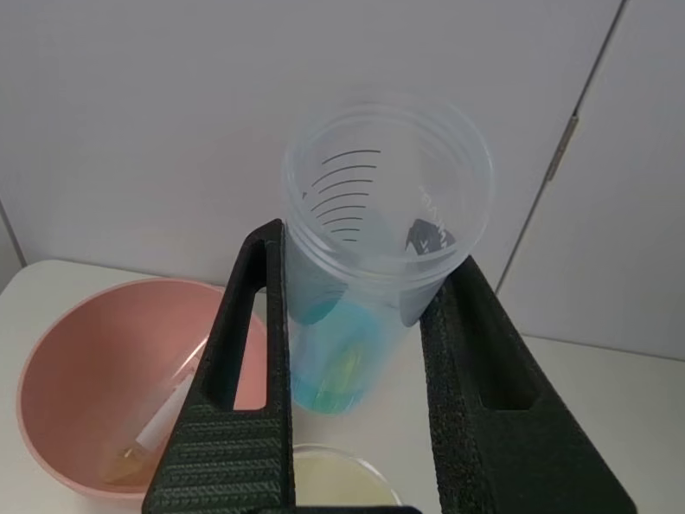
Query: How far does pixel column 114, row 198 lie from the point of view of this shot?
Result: 410 millimeters
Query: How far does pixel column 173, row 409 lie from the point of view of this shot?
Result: 342 millimeters
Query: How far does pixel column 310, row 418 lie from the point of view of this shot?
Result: 396 millimeters
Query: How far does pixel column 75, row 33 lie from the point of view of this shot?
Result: 318 millimeters
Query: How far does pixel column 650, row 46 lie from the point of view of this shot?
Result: 299 millimeters
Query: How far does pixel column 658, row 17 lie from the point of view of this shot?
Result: 288 millimeters
